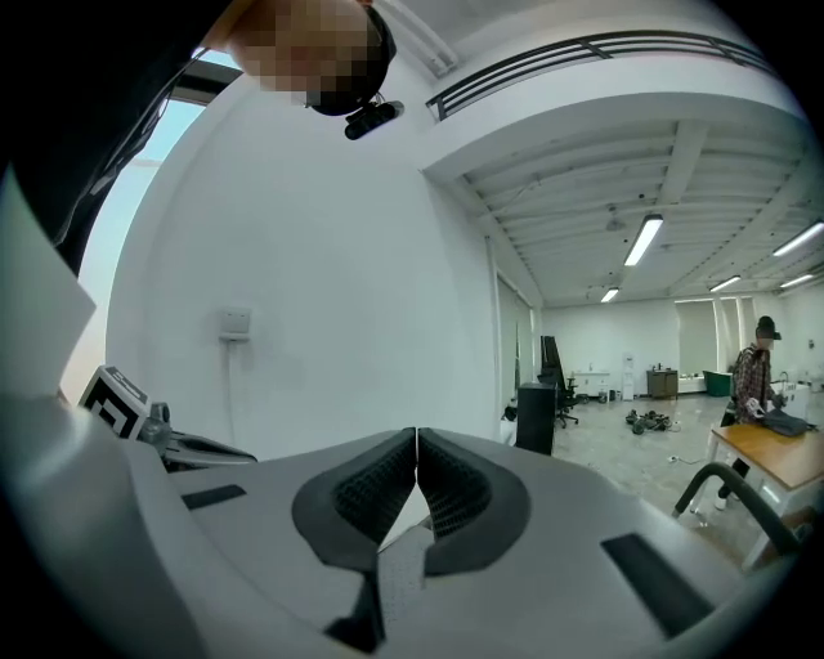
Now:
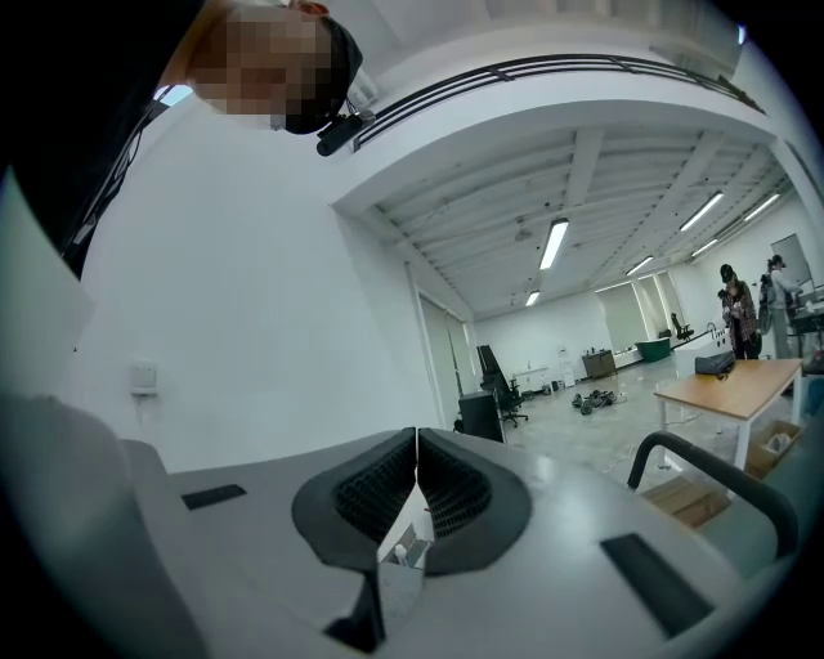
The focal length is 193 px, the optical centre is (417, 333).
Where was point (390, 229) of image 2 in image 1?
[476, 201]
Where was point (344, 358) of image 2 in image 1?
[426, 327]
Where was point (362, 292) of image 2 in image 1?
[447, 264]
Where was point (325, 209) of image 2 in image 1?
[415, 174]
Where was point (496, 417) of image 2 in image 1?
[552, 413]
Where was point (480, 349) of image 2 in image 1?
[544, 339]
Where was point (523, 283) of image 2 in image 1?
[602, 277]
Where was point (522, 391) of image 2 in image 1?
[577, 393]
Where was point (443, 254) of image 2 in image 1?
[525, 232]
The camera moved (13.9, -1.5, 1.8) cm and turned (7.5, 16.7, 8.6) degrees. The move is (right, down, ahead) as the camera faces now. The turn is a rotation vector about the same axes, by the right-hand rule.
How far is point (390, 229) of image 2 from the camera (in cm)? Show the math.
Same point in image 1: (476, 201)
Lens distortion: too large to triangulate
Depth ~ 171.1 cm
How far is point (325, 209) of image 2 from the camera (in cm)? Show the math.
Same point in image 1: (415, 174)
Lens distortion: too large to triangulate
Depth ~ 108.6 cm
